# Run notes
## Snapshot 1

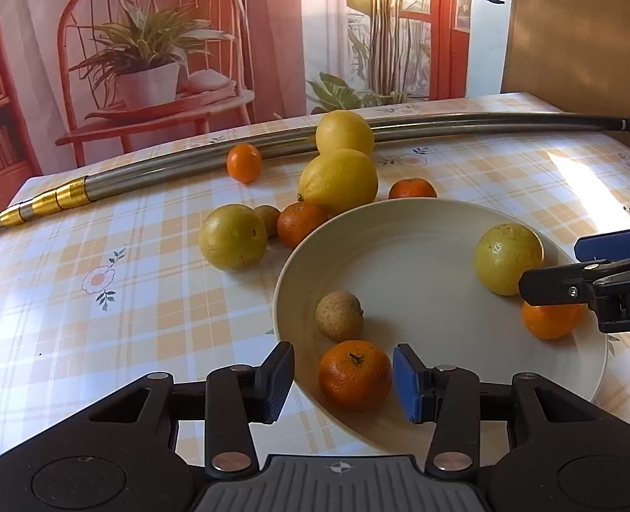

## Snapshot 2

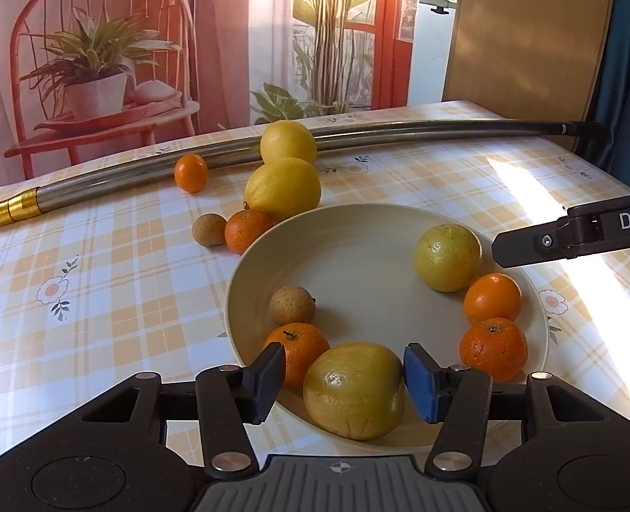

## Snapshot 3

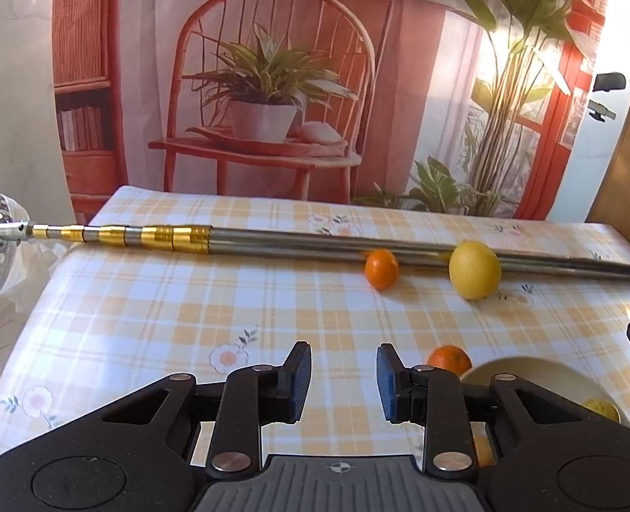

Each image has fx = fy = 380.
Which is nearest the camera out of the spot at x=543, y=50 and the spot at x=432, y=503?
The spot at x=432, y=503 is nearer the lens.

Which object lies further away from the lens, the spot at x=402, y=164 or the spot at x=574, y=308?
The spot at x=402, y=164 is further away.

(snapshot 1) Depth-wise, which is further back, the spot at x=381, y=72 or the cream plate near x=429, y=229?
The spot at x=381, y=72 sits farther back.

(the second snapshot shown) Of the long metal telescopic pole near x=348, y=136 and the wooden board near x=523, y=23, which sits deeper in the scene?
The wooden board, I'd say.

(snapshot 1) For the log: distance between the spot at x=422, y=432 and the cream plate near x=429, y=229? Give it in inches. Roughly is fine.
They're about 6 inches apart.

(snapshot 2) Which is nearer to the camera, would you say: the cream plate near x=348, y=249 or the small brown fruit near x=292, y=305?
the small brown fruit

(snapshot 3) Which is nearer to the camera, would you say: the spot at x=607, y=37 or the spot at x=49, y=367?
The spot at x=49, y=367 sits closer.

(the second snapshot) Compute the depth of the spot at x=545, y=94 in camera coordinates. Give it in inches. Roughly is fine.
Close to 24 inches.

